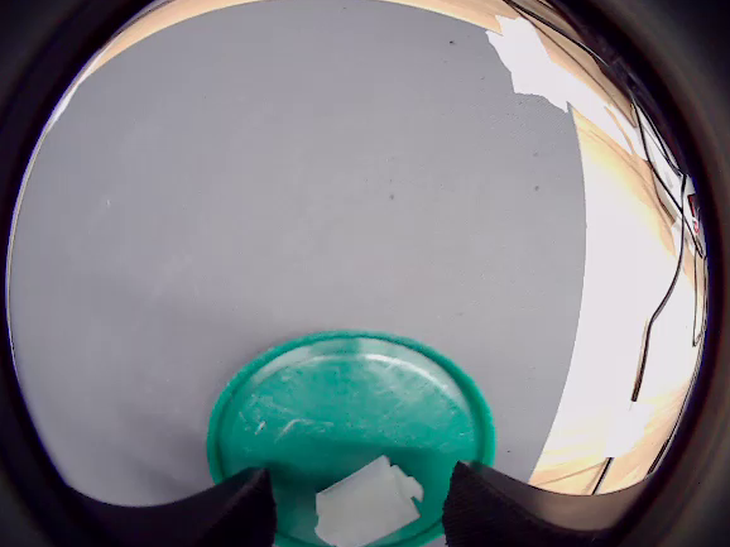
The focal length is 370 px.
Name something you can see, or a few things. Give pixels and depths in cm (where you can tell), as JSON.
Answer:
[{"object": "terminal", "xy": [364, 504]}, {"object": "lid", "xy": [350, 396], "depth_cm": 8.9}]

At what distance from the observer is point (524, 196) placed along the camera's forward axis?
100 mm

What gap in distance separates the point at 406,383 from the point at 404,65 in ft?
0.337

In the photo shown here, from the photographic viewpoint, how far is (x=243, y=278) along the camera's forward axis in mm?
92

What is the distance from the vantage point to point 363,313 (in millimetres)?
94

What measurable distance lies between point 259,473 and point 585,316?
0.113 metres

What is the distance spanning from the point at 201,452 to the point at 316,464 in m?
0.038

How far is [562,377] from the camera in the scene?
0.097 metres

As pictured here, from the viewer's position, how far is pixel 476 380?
0.311 feet

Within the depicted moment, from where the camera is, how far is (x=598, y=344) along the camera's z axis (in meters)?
0.099

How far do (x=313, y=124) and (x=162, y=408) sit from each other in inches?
3.96

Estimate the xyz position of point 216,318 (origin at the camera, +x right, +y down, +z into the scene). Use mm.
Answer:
(-41, 12, 91)

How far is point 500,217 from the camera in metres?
0.099

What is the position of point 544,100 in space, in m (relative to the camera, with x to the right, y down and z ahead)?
(0.075, -0.073, 0.105)

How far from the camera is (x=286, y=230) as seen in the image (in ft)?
0.308
